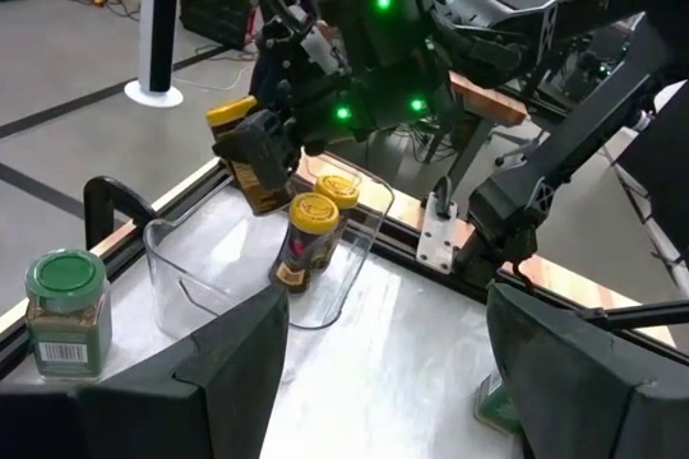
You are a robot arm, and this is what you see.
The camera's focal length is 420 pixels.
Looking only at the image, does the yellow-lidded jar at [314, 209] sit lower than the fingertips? No.
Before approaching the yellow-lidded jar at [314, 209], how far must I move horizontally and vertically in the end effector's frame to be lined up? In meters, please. 0.050 meters to the left, 0.058 meters down.
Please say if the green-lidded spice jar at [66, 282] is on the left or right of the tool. Left.
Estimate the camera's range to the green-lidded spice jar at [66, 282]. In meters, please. 0.262 meters.
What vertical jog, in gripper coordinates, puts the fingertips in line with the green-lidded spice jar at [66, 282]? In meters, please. 0.064 meters down.
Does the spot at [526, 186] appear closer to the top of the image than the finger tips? Yes.
